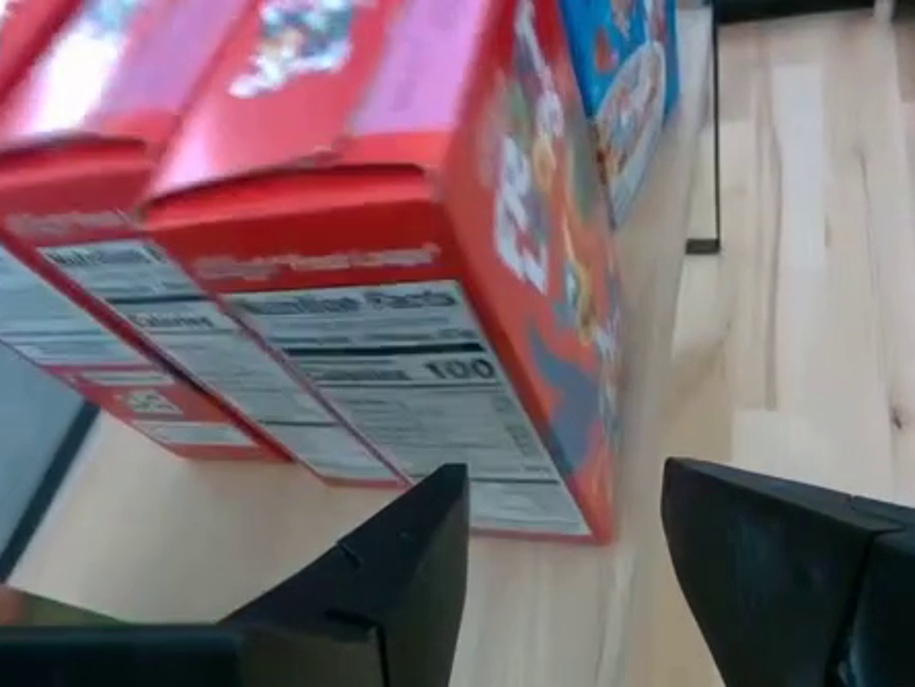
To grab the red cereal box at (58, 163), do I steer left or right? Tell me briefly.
Left for the red cereal box at (58, 163).

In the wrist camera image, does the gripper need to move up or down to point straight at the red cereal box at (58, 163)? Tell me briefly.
Should be up.

